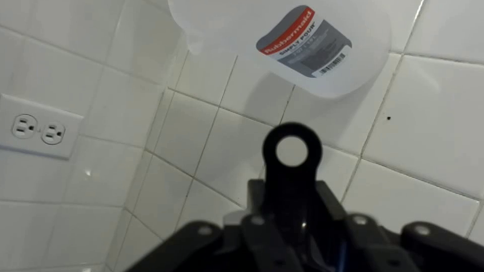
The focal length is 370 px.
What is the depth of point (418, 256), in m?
0.115
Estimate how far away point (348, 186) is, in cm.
39.0
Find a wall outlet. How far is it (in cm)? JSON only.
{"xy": [33, 127], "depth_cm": 50.5}
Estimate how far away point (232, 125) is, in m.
0.515
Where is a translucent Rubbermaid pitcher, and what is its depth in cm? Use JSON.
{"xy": [307, 26], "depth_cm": 28.2}
